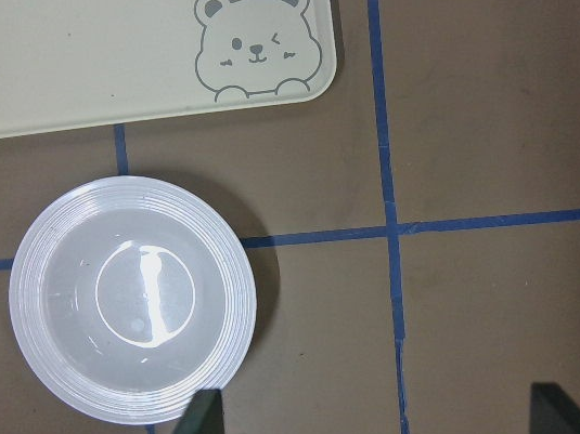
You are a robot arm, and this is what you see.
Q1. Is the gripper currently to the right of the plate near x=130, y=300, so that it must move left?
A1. Yes

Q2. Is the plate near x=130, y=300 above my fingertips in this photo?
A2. Yes

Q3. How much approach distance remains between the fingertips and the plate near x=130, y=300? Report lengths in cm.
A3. 31.3 cm

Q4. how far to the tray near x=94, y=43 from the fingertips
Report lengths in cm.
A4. 44.1 cm

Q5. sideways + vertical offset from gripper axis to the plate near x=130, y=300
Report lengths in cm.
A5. Left by 20.8 cm, down by 5.8 cm

